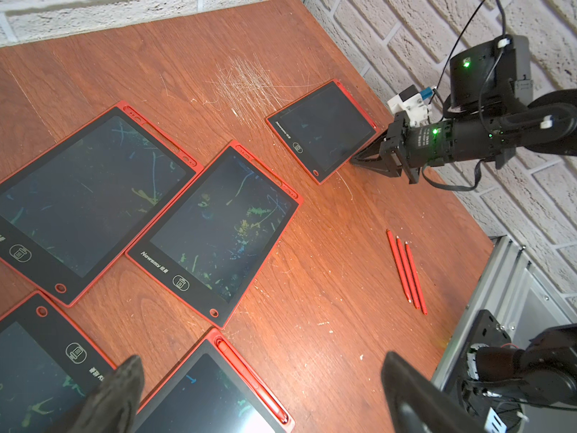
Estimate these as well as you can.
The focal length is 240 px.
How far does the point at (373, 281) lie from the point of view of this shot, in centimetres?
39.8 centimetres
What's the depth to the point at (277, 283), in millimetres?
331 millimetres
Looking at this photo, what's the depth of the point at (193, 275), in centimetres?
28.6 centimetres
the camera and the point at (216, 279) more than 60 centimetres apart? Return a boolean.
false
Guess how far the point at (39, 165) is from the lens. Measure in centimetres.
25.6 centimetres
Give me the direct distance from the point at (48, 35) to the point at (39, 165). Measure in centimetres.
20.2 centimetres
